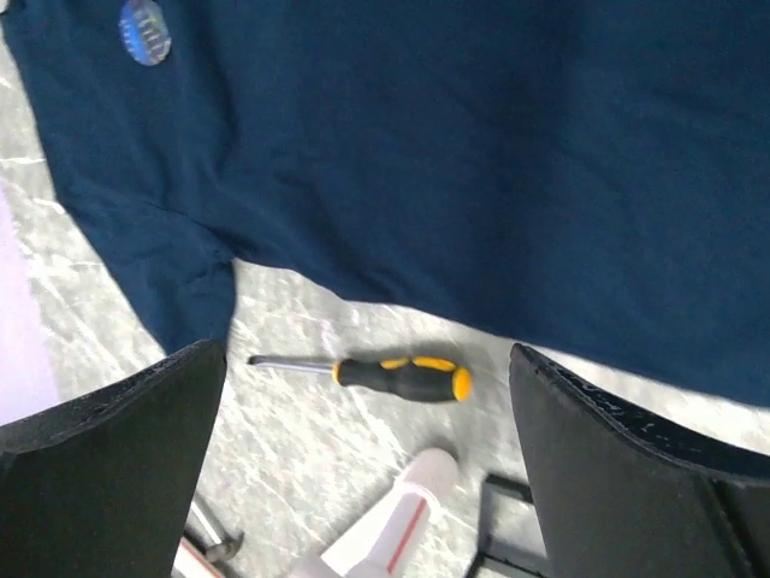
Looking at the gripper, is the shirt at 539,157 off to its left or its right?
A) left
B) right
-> B
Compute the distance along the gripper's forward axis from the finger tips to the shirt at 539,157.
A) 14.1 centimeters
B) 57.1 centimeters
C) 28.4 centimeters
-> A
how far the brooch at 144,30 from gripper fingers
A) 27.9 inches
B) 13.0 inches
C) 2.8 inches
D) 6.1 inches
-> B
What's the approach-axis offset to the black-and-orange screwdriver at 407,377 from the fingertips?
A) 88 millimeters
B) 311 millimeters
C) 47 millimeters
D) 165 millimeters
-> A
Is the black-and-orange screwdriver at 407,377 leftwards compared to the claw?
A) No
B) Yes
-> A
